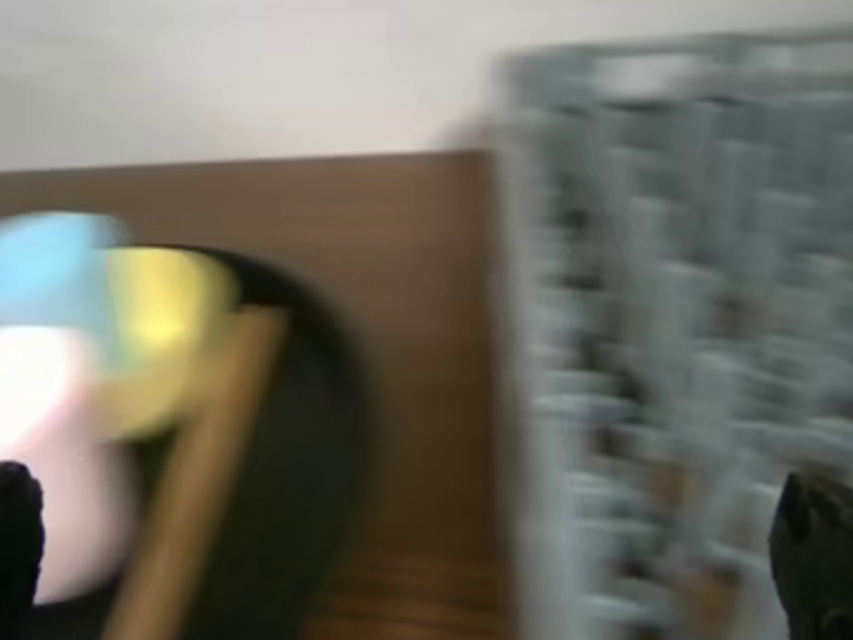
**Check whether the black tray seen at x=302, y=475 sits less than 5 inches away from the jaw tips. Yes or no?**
no

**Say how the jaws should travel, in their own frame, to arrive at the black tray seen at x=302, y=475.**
1.8 inches left, 6.5 inches down and 7.2 inches forward

